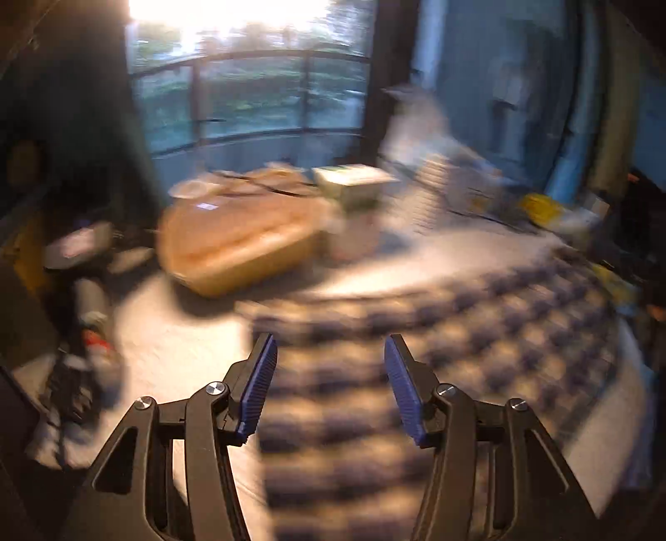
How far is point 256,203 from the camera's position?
0.25 meters

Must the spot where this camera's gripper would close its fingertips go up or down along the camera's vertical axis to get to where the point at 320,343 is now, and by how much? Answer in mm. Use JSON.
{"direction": "down", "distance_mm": 24}

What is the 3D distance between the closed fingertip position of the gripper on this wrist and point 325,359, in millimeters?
82

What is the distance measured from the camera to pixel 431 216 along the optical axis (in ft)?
1.15

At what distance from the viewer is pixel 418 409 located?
0.07 meters

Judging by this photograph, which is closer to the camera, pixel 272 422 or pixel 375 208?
pixel 272 422

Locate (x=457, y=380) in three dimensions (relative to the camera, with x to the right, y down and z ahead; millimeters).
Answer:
(107, 89, 184)

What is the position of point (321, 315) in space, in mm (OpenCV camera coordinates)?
(-8, 38, 237)

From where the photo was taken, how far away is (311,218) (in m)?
0.25

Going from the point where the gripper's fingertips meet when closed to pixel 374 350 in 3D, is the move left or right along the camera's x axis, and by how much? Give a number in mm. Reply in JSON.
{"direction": "right", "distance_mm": 38}

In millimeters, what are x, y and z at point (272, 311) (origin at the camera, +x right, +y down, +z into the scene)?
(-55, 35, 240)

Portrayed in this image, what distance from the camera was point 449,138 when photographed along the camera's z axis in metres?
0.28

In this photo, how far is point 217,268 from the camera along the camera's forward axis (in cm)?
21.5

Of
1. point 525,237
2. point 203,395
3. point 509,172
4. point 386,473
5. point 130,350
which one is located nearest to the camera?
point 203,395

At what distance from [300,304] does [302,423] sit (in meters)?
0.12

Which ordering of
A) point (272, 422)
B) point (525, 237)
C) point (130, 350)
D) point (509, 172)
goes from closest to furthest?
1. point (272, 422)
2. point (130, 350)
3. point (525, 237)
4. point (509, 172)

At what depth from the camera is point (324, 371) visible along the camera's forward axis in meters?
0.20

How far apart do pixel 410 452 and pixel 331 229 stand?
22.2cm

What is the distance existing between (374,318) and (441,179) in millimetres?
216

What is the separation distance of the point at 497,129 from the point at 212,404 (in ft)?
7.21

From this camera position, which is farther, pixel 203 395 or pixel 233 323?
pixel 233 323

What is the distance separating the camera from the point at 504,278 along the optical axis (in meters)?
0.26

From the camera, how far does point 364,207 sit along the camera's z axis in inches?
10.52

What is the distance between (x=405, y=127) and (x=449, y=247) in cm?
20.0

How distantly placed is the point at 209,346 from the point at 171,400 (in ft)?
0.21

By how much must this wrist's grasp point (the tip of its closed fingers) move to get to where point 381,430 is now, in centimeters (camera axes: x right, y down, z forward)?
(3.8, 7.9, 3.1)
